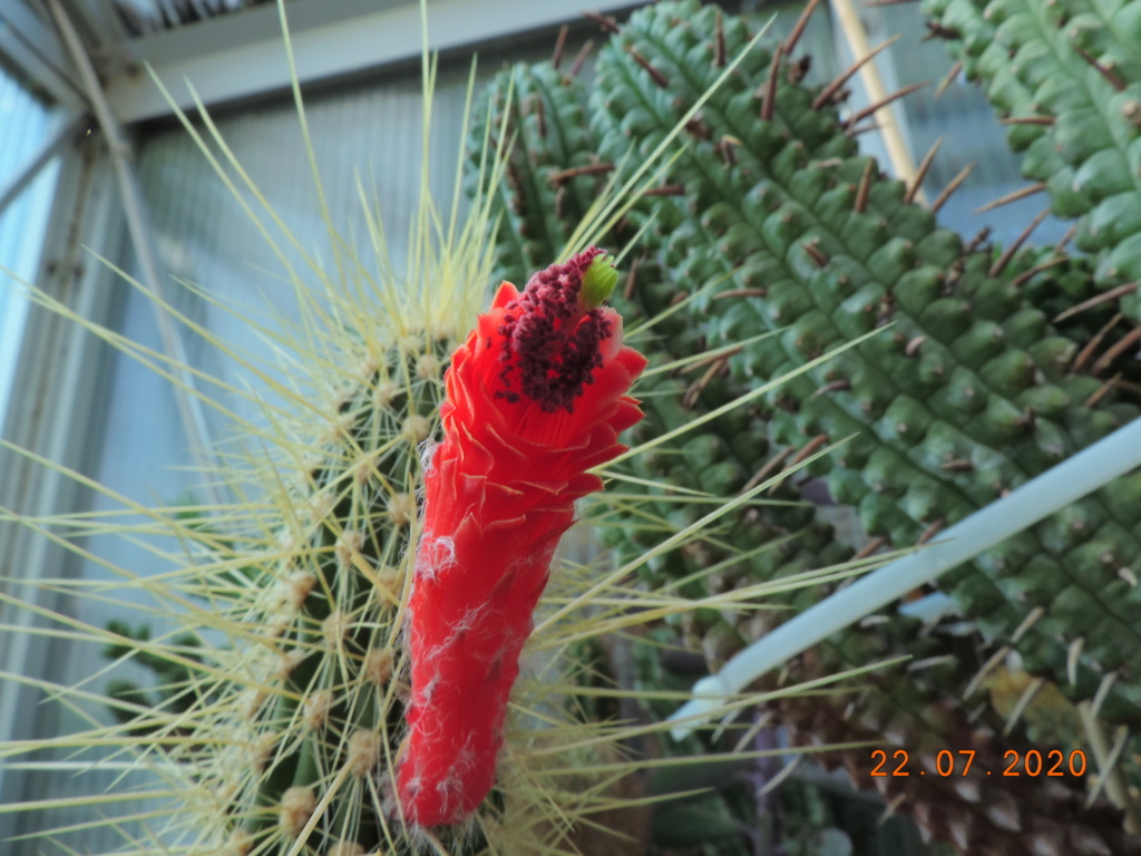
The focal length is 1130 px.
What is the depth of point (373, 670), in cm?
15.1
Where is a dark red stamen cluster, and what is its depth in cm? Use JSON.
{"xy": [553, 338], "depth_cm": 11.5}
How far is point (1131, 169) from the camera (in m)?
0.184
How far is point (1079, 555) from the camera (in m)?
0.176
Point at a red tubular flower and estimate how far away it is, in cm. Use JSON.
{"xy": [503, 513], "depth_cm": 12.3}
